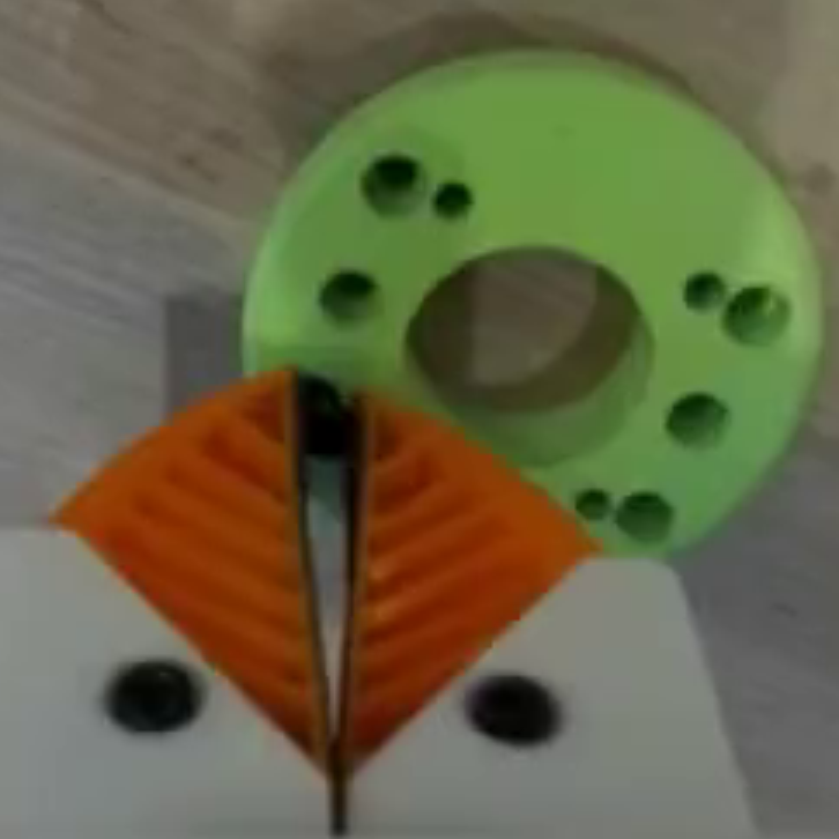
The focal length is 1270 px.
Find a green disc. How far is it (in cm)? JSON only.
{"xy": [525, 154], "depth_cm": 18.4}
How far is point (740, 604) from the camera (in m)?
0.24
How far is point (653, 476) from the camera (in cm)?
20.3
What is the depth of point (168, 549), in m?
0.17
